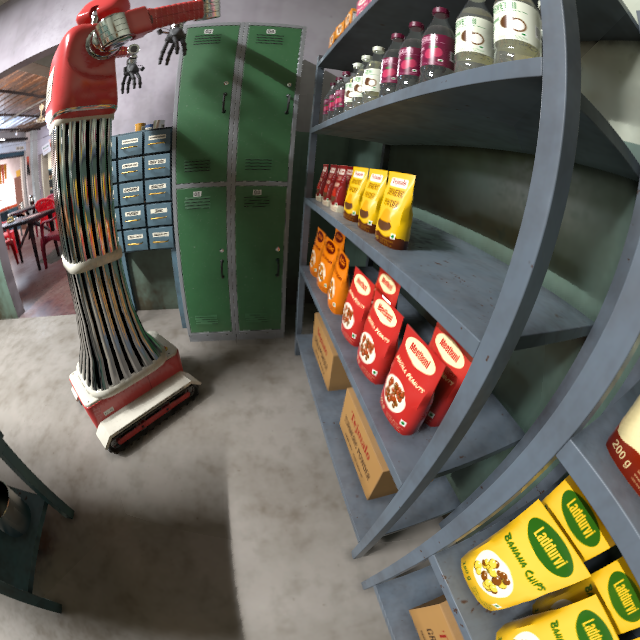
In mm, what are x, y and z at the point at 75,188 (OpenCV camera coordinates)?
(-752, -405, 590)

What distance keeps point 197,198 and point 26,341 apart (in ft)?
5.909

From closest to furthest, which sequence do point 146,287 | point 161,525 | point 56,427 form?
point 161,525, point 56,427, point 146,287

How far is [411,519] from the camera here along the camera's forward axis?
28.49 inches

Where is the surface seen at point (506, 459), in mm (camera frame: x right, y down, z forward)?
(486, 364, 577)

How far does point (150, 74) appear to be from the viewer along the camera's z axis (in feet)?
3.563

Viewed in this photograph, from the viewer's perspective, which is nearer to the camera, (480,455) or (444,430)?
(444,430)

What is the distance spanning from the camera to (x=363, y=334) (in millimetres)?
734

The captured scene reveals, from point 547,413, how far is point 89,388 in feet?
4.890

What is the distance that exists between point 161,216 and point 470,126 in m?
1.515

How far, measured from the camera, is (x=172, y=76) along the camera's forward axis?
44.95 inches

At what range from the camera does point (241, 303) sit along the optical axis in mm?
1594

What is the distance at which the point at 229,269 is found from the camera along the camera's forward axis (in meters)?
1.473

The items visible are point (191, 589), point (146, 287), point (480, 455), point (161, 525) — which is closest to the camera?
point (480, 455)

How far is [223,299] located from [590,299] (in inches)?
62.67

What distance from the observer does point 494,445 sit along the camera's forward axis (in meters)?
0.532

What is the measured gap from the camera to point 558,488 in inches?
10.55

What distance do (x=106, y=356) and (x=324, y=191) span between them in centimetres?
105.1

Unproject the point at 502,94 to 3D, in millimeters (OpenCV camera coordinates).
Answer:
(224, -277, 224)

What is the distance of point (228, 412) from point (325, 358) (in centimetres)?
51.6

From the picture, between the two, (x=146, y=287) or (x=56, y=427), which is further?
(x=146, y=287)

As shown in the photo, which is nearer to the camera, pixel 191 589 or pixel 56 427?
pixel 191 589

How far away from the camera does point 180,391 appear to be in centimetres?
117.4
